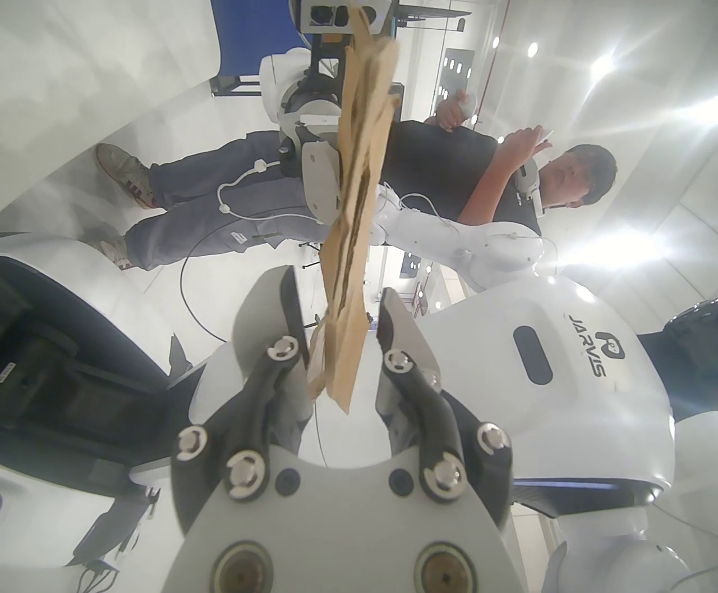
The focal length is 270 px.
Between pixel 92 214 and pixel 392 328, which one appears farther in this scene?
pixel 92 214

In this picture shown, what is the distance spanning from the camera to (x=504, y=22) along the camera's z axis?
432.6cm

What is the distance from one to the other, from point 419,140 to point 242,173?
588 mm

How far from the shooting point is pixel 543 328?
0.30 meters

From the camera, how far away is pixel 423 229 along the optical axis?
1.729 feet

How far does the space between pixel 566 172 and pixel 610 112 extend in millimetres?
3830

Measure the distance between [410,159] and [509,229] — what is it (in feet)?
1.47

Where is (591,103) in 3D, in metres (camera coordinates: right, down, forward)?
(3.143, -2.499, 3.167)

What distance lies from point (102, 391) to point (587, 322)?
0.87m

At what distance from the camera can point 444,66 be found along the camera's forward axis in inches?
181.54

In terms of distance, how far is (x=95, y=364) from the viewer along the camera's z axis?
58.8cm

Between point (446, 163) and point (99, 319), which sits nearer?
point (99, 319)

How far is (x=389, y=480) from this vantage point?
6.0 cm

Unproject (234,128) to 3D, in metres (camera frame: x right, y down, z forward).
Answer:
(-0.827, -1.206, 1.890)

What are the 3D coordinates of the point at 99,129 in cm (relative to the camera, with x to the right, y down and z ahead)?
(-24.0, -16.0, 23.7)

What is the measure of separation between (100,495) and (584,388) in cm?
86.4

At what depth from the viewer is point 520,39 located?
162.49 inches

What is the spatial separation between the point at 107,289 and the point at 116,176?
610mm

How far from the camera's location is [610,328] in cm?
29.4

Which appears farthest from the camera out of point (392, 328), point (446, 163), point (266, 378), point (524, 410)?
point (446, 163)

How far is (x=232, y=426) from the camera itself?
2.89 inches

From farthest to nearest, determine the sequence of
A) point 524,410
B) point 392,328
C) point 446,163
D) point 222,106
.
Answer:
point 222,106
point 446,163
point 524,410
point 392,328

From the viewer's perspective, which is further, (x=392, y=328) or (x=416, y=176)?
(x=416, y=176)
